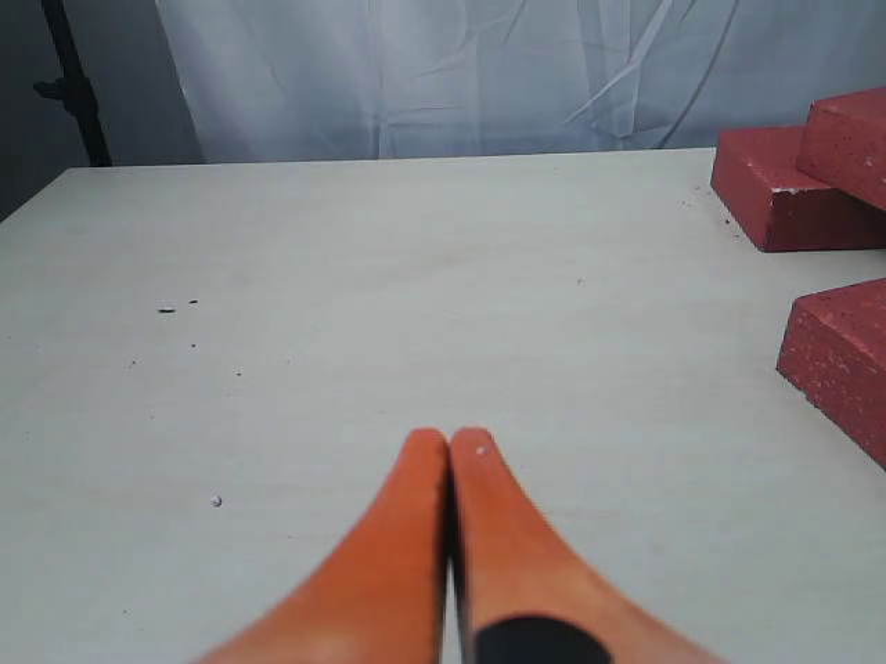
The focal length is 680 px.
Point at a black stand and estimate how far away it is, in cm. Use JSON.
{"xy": [76, 83], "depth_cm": 67.5}
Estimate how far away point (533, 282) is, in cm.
47.5
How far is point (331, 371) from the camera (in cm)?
40.5
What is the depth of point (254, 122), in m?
0.694
